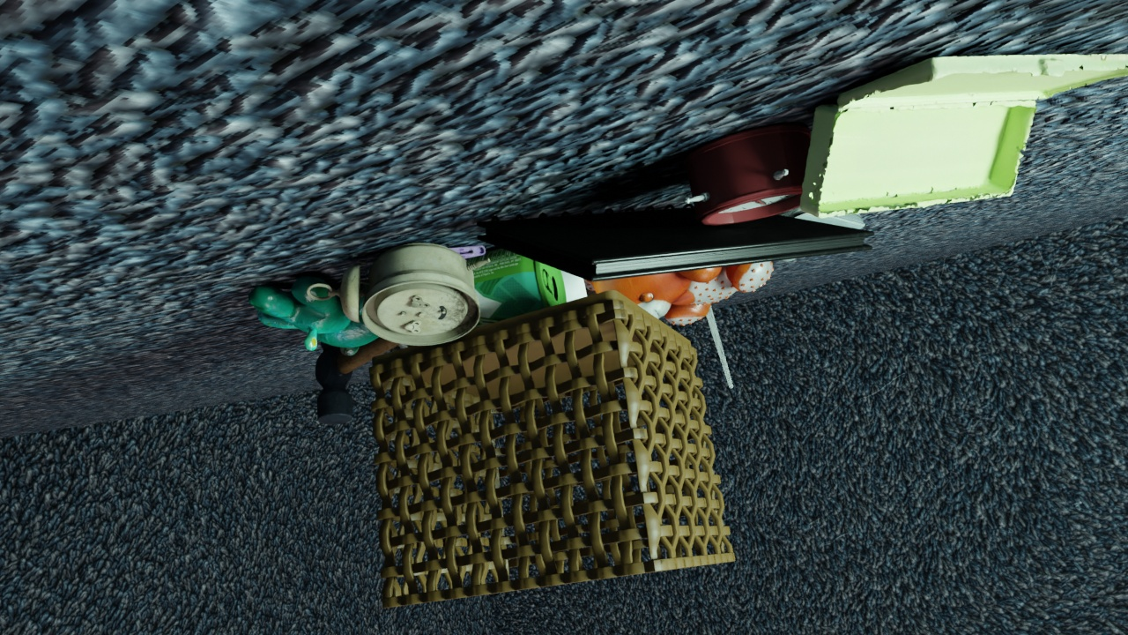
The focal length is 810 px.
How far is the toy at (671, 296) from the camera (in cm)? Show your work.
Edge pixels: (593, 291), (773, 269)
True size ≈ 19.0 cm
Size in pixels = √((773 - 593)² + (291 - 269)²) = 181 px
Depth = focal length · true size / size in pixels = 810 · 19.0 / 181 = 85.0 cm
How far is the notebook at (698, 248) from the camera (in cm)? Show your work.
Edge pixels: (510, 251), (866, 230)
True size ≈ 25.5 cm
Size in pixels = √((866 - 510)² + (251 - 230)²) = 357 px
Depth = focal length · true size / size in pixels = 810 · 25.5 / 357 = 57.9 cm
